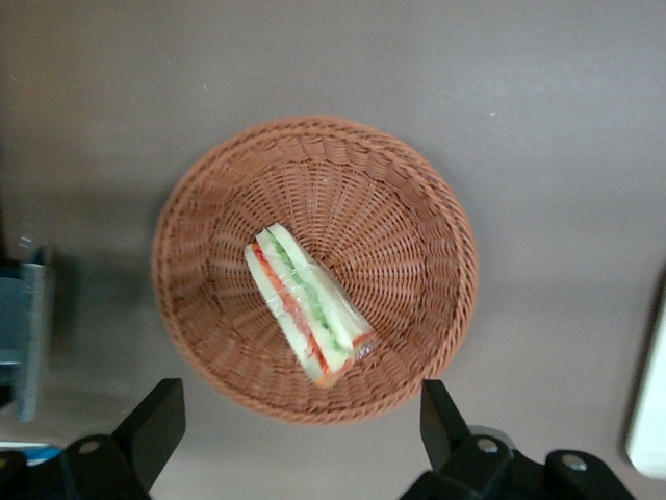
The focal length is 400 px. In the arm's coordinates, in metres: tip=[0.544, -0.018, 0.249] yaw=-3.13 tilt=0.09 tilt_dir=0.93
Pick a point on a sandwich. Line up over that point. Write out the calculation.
Sandwich: at (307, 302)
Going straight down, the gripper lands at: (335, 252)
Offset right in the picture ≈ -0.019 m
Offset up in the picture ≈ -0.025 m
Picture right, in the arm's axes = (cos(yaw), sin(yaw)) = (cos(-3.13), sin(-3.13)) = (-1.000, -0.012)
Picture up, in the arm's axes = (-sin(yaw), cos(yaw)) = (0.012, -1.000)
Move = offset right · picture right + offset up · picture up = -0.019 · (-1.000, -0.012) + (-0.025) · (0.012, -1.000) = (0.019, 0.025) m
New position = tip + move = (0.544, -0.018) + (0.019, 0.025) = (0.563, 0.007) m
Distance to move = √(0.019² + 0.025²) = 0.031 m
Lined up already (within 0.02 m)? 0.031 ≥ 0.02, so no
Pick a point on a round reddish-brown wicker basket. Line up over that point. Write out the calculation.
Round reddish-brown wicker basket: at (209, 208)
Going straight down, the gripper lands at: (335, 252)
Offset right in the picture ≈ -0.117 m
Offset up in the picture ≈ 0.043 m
Picture right, in the arm's axes = (cos(yaw), sin(yaw)) = (cos(-3.13), sin(-3.13)) = (-1.000, -0.012)
Picture up, in the arm's axes = (-sin(yaw), cos(yaw)) = (0.012, -1.000)
Move = offset right · picture right + offset up · picture up = -0.117 · (-1.000, -0.012) + 0.043 · (0.012, -1.000) = (0.118, -0.042) m
New position = tip + move = (0.544, -0.018) + (0.118, -0.042) = (0.662, -0.060) m
Distance to move = √(0.118² + (-0.042)²) = 0.125 m
Lined up already (within 0.02 m)? 0.125 ≥ 0.02, so no
